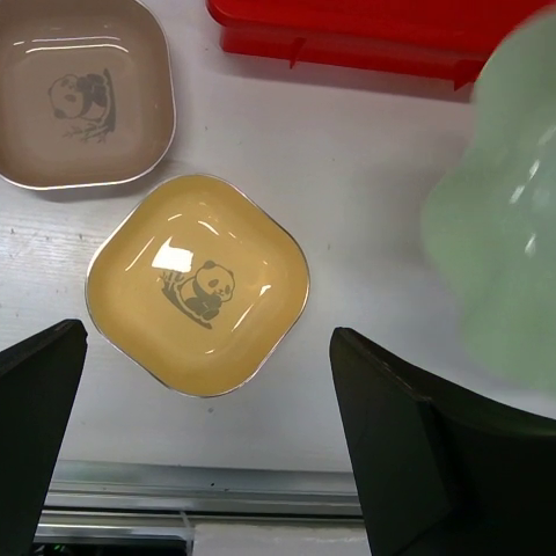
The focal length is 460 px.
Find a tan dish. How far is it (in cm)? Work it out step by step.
Position in the image: (198, 280)
Opposite edges: (136, 361), (260, 209)
Size in pixels = sqrt((260 - 136)**2 + (361 - 209)**2) = 196 px
True size ~ 14.4 cm
Distance = focal length * true size / size in pixels = 460 * 14.4 / 196 = 33.8 cm
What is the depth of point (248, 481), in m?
0.367
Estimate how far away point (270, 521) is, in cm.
36.6
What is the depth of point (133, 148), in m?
0.355
